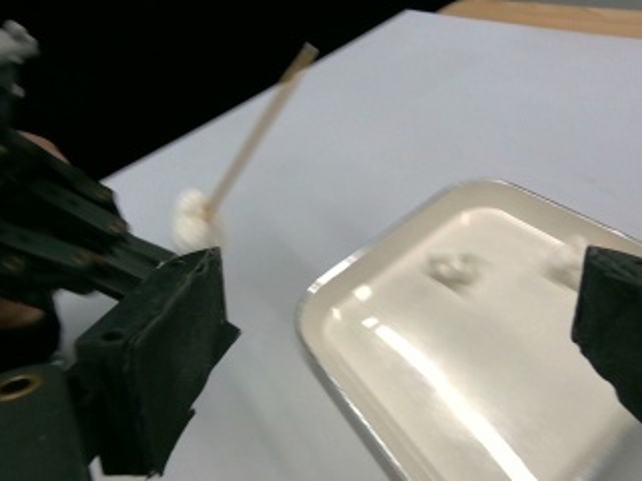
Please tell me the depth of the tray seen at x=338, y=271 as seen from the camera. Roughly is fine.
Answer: Close to 0.25 m.
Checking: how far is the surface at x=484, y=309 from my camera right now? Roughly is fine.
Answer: The surface at x=484, y=309 sits about 0.21 m away.
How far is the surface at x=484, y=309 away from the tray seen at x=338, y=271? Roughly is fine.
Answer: Roughly 0.08 m in a straight line.
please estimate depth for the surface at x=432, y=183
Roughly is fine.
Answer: It's 0.30 m away.
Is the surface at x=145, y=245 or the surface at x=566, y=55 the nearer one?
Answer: Should be the surface at x=145, y=245.
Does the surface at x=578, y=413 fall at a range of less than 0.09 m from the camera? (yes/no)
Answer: No.
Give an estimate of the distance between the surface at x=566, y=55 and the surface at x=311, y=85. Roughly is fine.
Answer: 0.26 m or so.
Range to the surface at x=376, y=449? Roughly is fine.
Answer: 0.19 m or so.
